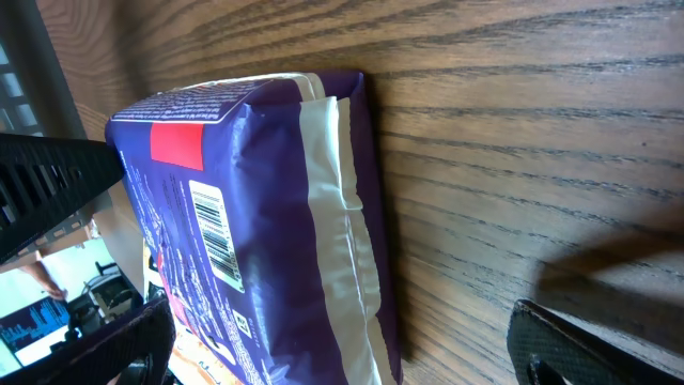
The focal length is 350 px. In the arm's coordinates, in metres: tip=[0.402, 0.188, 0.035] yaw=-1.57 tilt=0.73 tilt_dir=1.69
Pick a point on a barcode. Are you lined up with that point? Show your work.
Barcode: at (207, 198)
Going straight down, the gripper lands at: (420, 246)
Error right in the image ≈ -0.040 m
Error up in the image ≈ 0.027 m
Image right, in the arm's axes = (cos(yaw), sin(yaw)) = (cos(-1.57), sin(-1.57)) = (0.001, -1.000)
Image up, in the arm's axes = (-sin(yaw), cos(yaw)) = (1.000, 0.001)
Move = error right · image right + error up · image up = -0.040 · (0.001, -1.000) + 0.027 · (1.000, 0.001) = (0.027, 0.040) m
Goal = tip + move = (0.402, 0.188) + (0.027, 0.040) = (0.429, 0.228) m
Length of the move = √(0.027² + 0.040²) = 0.048 m
Lined up (within 0.02 m)? 0.048 ≥ 0.02, so no
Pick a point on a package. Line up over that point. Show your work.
Package: at (246, 150)
Going straight down, the gripper lands at: (420, 246)
Error right in the image ≈ -0.024 m
Error up in the image ≈ 0.045 m
Image right, in the arm's axes = (cos(yaw), sin(yaw)) = (cos(-1.57), sin(-1.57)) = (0.001, -1.000)
Image up, in the arm's axes = (-sin(yaw), cos(yaw)) = (1.000, 0.001)
Move = error right · image right + error up · image up = -0.024 · (0.001, -1.000) + 0.045 · (1.000, 0.001) = (0.045, 0.024) m
Goal = tip + move = (0.402, 0.188) + (0.045, 0.024) = (0.447, 0.212) m
Length of the move = √(0.045² + 0.024²) = 0.051 m
Lined up already (within 0.02 m)? 0.051 ≥ 0.02, so no
